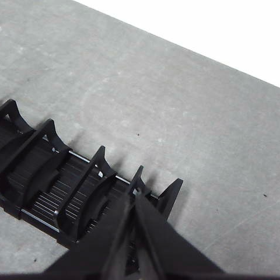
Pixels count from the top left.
In this image, the depth of the rack near (39,169) is roughly 0.35 m.
From the viewpoint of this photo, pixel (60,116) is 0.44 m away.
Going straight from the rack near (39,169) to pixel (60,116) covers 0.13 m.
The Euclidean distance from pixel (256,137) to pixel (257,185) measures 0.10 m.
Of the two, pixel (124,164) and pixel (256,137), the one nearest the camera is pixel (124,164).
The scene depth at pixel (257,185) is 0.43 m.
